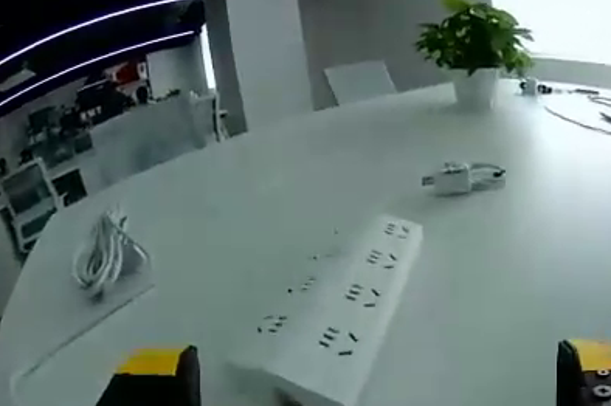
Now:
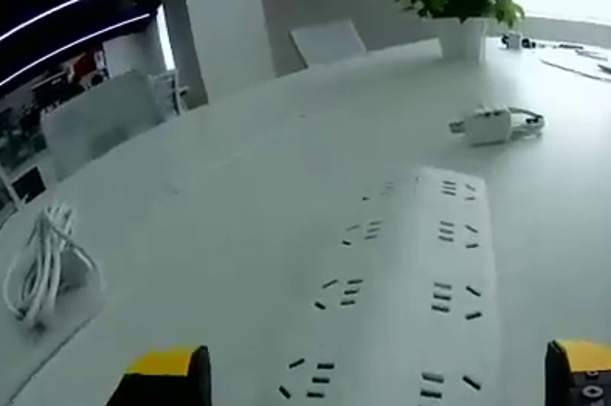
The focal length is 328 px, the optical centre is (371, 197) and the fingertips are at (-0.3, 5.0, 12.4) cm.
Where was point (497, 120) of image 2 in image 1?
[457, 176]
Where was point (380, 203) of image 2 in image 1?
[343, 236]
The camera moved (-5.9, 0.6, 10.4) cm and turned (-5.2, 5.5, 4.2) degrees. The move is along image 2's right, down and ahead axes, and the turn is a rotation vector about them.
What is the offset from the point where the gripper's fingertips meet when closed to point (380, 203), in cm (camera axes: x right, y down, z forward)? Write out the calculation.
Same point in image 1: (343, 236)
Lens distortion: small
With the camera's turn undone = (343, 236) rotated by (5.2, -5.5, -4.2) degrees = (313, 209)
Disparity in x = 313 − 380 = -67 px
Pixels from centre = 313 − 371 = -58 px
Depth = (focal length × move right − pixels from centre × move ahead) / disparity = (328 × (-5.9) − (-58) × 10.4) / (-67) = (-1935.2 − (-603.2)) / (-67) = -1332 / (-67) = 19.9 cm
Right of the camera = (x − centre x) × depth / focal length = (380 − 371) × 19.9 / 328 = 0.5 cm
Down from the camera = (y − centre y) × depth / focal length = (203 − 197) × 19.9 / 328 = 0.4 cm
From the fingertips = (right, down, depth) − fingertips = (0.5, 0.4, 19.9) − (-0.3, 5.0, 12.4) = (0.8, -4.6, 7.5) cm
Is that point where the fingertips would close? no
